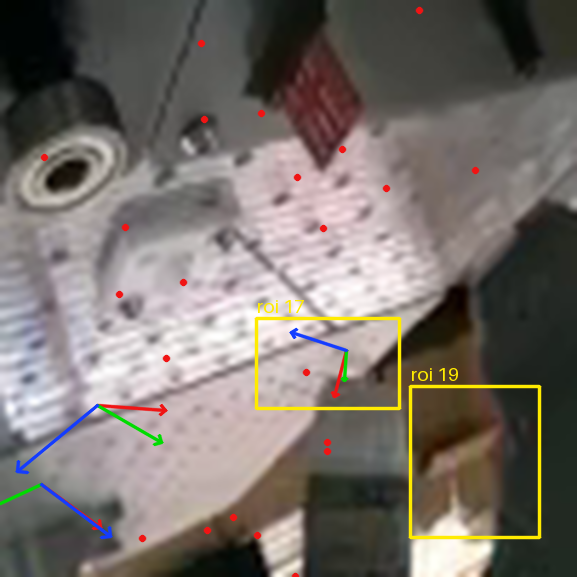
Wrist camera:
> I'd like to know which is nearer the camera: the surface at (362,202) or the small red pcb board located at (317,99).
I'd say the small red pcb board located at (317,99).
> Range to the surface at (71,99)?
I'd say 13.6 cm.
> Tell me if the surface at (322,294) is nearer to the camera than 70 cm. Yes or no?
yes
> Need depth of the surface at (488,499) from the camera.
The surface at (488,499) sits about 338.1 cm away.
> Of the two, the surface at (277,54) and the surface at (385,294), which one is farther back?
The surface at (385,294), it's more distant.
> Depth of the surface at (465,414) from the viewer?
336.6 cm from the camera.
